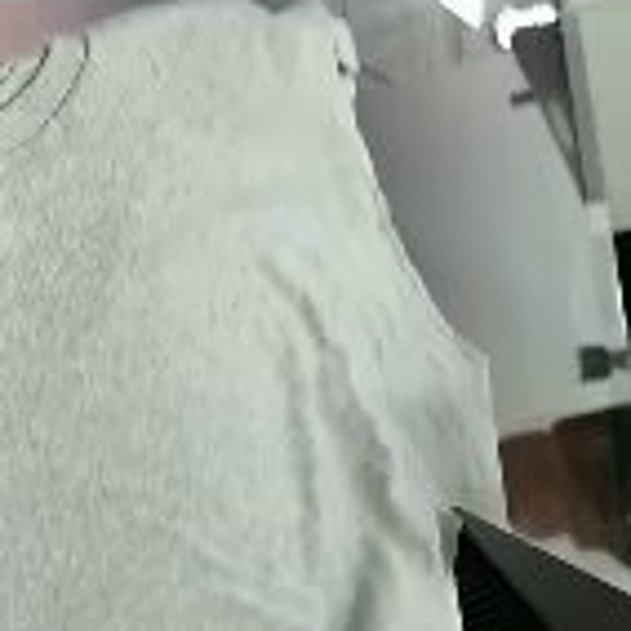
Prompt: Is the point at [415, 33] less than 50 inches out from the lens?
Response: yes

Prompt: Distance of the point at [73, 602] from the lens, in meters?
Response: 0.379 meters

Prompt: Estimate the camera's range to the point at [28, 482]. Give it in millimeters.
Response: 366 millimeters

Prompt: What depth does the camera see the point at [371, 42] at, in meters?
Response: 0.685 meters

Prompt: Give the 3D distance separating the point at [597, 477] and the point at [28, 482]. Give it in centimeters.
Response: 74.2 centimeters

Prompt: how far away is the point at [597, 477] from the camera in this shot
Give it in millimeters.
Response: 1008 millimeters

